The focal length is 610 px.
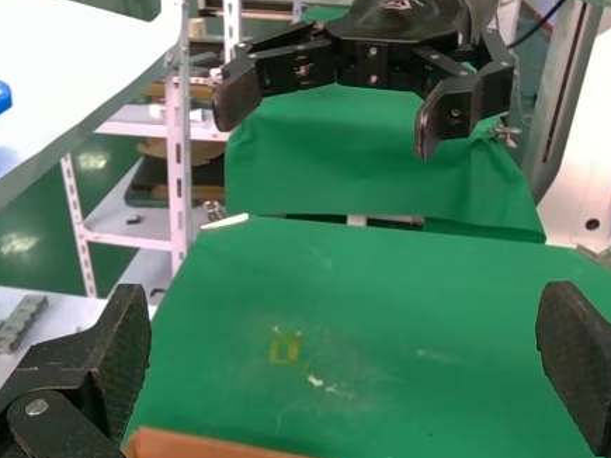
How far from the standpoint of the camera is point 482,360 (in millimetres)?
673

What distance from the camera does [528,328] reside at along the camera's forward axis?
726 mm

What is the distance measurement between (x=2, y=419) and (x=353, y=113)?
4.151ft

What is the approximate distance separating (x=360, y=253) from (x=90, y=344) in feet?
2.378

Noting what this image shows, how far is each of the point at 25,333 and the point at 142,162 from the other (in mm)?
1263

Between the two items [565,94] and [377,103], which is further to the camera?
[565,94]

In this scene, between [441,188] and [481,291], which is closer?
[481,291]

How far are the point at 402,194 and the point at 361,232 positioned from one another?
1.694 ft

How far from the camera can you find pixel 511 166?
1.332 m

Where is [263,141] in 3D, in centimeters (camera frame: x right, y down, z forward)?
(-9.0, -18.6, 131.7)

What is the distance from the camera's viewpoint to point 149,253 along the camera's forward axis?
2.044 metres

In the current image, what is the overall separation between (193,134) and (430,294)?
2.951 ft

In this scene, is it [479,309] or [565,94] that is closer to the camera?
[479,309]

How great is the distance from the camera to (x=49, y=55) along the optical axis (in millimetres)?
595

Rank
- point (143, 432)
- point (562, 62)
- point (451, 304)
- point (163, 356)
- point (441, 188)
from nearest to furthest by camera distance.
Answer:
1. point (143, 432)
2. point (163, 356)
3. point (451, 304)
4. point (441, 188)
5. point (562, 62)

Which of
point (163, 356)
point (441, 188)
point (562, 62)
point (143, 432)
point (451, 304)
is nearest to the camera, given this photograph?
point (143, 432)

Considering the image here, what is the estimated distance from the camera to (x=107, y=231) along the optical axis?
1.673 metres

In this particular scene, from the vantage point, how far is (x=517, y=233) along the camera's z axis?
1366 millimetres

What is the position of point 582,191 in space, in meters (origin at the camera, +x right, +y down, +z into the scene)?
(0.850, -0.113, 1.889)

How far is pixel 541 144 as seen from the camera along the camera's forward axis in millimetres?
1872

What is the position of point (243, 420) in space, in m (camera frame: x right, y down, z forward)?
(-0.059, 0.185, 0.578)

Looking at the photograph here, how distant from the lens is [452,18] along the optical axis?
342 mm

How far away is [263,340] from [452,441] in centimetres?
23.0
